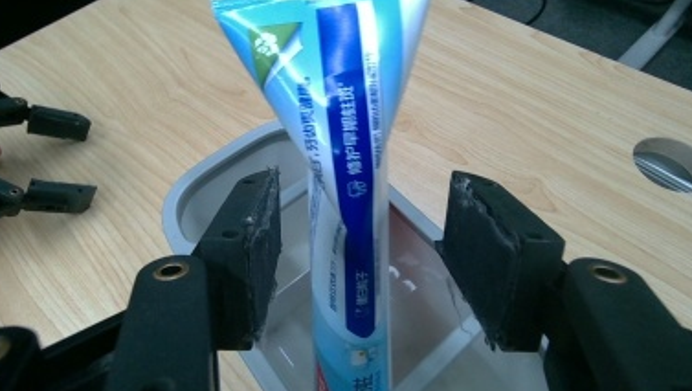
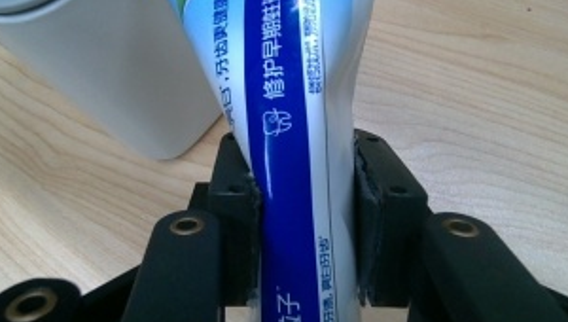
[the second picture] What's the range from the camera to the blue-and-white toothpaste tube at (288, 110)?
8 cm
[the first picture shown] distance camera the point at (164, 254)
26 cm
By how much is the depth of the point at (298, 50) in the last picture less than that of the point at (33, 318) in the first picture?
16 cm
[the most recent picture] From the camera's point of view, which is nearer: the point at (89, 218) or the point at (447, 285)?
the point at (447, 285)
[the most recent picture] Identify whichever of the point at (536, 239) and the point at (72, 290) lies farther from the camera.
the point at (536, 239)
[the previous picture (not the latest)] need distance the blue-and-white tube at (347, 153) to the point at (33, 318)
25 cm
